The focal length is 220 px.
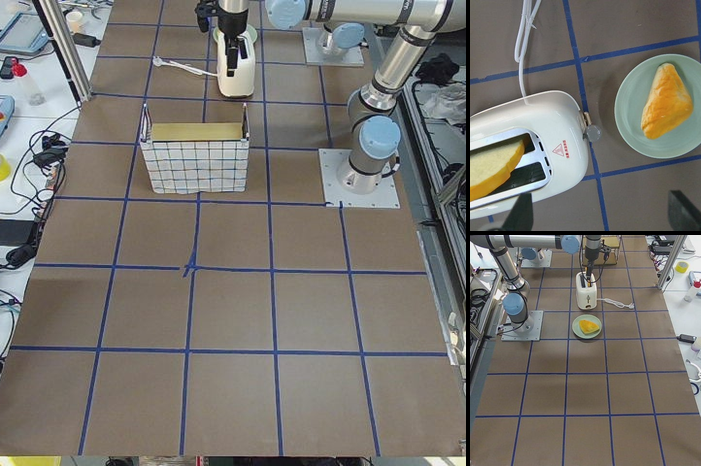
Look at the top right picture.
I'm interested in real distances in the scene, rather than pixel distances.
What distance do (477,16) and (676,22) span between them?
36.2 centimetres

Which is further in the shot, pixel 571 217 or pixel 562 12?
pixel 571 217

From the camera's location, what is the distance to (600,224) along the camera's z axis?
0.497m

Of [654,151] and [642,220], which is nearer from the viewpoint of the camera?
[654,151]

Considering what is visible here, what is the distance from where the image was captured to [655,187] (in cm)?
48.2

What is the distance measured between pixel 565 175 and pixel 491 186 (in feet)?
0.316

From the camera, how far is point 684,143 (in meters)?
0.448

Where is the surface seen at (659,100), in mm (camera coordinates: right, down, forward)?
(130, -26, 396)

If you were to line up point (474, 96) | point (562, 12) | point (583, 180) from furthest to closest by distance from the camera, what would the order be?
point (583, 180) > point (474, 96) > point (562, 12)

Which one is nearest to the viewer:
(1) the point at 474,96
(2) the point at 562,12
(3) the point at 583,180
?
(2) the point at 562,12

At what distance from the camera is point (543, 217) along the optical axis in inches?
19.23

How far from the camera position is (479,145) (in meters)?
0.281

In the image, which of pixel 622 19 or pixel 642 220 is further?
pixel 642 220

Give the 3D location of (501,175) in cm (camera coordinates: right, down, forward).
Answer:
(-8.8, 6.4, 23.3)

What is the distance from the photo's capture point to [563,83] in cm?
42.7

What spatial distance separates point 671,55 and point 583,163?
25.6 centimetres

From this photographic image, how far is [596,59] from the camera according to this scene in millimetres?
420

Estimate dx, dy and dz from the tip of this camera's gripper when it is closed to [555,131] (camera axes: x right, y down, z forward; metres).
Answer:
(-0.047, -0.039, 0.120)

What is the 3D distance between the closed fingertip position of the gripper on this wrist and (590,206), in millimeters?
354

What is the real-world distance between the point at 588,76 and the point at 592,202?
0.270m

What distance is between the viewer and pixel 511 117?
11.00 inches

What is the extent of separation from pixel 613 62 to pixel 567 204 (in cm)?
31.3

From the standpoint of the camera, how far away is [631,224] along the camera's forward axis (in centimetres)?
50.0

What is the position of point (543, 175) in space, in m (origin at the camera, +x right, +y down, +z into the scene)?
(-0.058, 0.084, 0.312)

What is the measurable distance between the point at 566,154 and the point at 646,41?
26.8cm

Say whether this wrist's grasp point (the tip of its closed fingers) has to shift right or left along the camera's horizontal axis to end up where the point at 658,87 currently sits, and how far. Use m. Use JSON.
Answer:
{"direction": "right", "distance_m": 0.120}

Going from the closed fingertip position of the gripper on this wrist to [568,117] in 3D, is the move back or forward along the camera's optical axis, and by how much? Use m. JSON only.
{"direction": "forward", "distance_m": 0.132}
